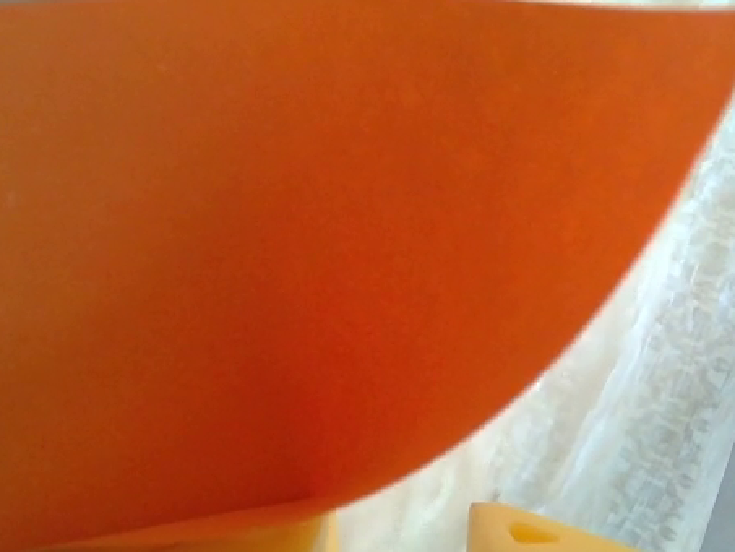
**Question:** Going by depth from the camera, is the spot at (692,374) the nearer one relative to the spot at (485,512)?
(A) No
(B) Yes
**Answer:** A

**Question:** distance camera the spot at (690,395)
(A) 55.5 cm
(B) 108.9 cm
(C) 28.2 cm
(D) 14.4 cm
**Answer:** C

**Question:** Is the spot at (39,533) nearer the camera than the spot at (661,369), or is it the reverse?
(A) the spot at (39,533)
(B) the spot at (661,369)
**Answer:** A

